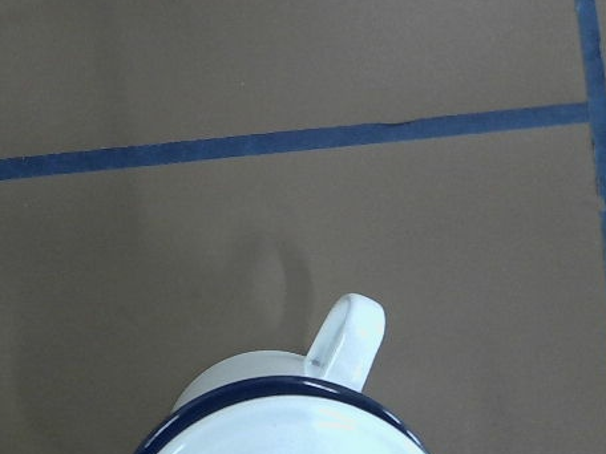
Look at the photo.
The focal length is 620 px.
How far into the scene is the surface at (x=445, y=159), counting from the camera? Roughly is fine. Spell it out.
Answer:
twenty-nine centimetres
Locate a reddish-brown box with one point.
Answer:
no reddish-brown box visible
Point to the cup.
Answer:
(x=346, y=340)
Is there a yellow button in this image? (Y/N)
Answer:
N
